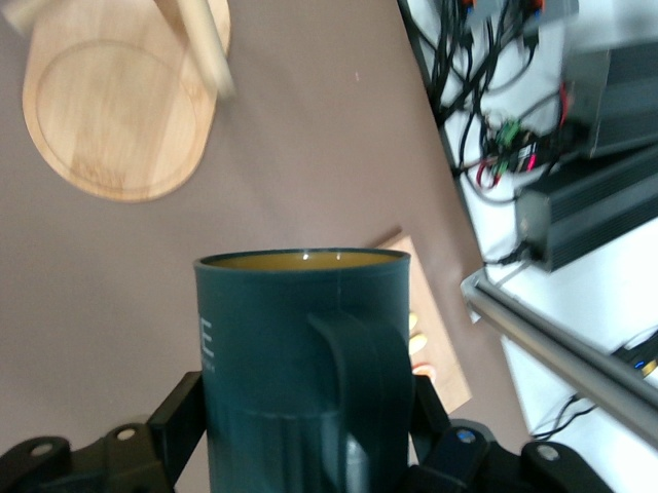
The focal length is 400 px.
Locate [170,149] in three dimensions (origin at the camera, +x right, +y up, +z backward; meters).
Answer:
(-0.144, 0.090, -0.353)

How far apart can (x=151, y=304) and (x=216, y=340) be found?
33.7 cm

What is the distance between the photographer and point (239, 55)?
0.353 meters

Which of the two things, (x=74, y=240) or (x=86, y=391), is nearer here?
(x=74, y=240)

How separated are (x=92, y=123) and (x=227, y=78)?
0.119m

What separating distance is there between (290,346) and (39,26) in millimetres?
342

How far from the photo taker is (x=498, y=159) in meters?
0.477

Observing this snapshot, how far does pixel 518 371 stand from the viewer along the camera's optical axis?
0.691 m

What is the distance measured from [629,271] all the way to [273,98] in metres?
0.701

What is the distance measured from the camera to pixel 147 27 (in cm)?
31.4

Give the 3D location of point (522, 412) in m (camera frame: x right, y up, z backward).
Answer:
(0.354, -0.301, -0.735)

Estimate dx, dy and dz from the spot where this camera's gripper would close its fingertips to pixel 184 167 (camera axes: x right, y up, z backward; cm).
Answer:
(-12.5, 13.8, -19.9)

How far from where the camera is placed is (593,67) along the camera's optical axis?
1.505 ft

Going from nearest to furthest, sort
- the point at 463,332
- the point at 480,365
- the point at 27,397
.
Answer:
the point at 27,397 → the point at 463,332 → the point at 480,365

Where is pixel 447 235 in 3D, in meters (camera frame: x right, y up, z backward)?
(0.148, 0.020, -0.511)

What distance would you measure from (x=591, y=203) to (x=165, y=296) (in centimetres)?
53.5

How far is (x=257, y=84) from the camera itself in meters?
0.368

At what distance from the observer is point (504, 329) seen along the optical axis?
49.8 centimetres

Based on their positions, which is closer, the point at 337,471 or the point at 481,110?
the point at 337,471

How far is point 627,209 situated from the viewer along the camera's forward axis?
0.547 m

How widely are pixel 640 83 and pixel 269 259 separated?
1.772 feet

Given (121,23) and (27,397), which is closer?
(121,23)

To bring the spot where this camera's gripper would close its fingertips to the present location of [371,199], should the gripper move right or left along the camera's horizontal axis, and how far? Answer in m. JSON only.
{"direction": "right", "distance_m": 0.055}

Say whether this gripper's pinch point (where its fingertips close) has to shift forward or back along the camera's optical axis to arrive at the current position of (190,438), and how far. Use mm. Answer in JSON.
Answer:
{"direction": "back", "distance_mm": 29}

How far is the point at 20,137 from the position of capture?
31.8 centimetres

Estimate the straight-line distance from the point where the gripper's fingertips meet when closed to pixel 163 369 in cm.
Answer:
33.3

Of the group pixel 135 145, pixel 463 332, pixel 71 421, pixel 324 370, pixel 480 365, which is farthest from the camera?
pixel 480 365
